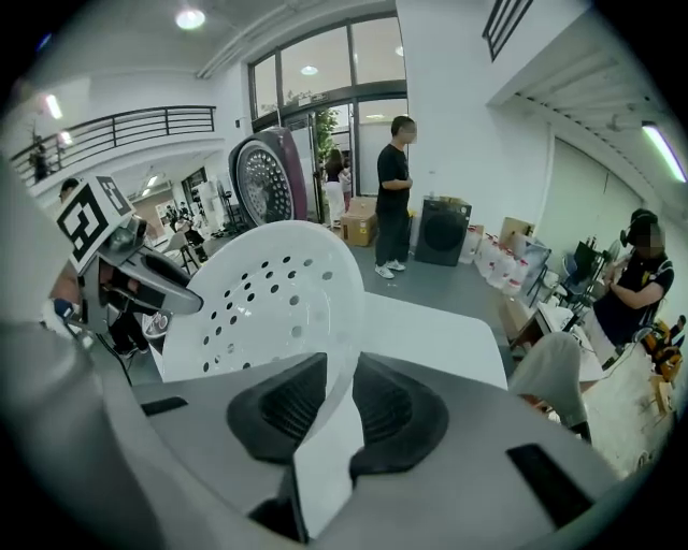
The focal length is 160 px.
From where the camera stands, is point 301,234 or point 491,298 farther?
point 491,298

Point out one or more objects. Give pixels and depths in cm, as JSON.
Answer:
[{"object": "tray", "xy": [264, 297], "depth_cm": 16.7}]

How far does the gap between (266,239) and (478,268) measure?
106.08 inches

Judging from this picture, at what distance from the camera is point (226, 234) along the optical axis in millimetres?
3690

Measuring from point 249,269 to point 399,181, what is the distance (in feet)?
4.664

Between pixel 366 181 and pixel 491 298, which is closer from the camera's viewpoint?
pixel 491 298

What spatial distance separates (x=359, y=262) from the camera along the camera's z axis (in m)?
2.215

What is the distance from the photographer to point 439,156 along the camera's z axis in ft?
6.309

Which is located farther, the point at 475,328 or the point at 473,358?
the point at 475,328

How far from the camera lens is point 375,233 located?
112.84 inches

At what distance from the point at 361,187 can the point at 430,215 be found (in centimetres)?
161.5

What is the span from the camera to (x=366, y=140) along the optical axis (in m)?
2.411

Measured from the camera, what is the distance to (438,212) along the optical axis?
5.743 ft

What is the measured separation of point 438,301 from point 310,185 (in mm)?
3252

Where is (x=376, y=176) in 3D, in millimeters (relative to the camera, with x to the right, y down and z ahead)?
(647, -1756, 2703)

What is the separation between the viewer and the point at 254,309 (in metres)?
0.164

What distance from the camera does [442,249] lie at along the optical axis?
6.374 feet

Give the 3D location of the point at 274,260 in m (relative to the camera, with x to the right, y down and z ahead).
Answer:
(-0.076, -0.013, 0.176)
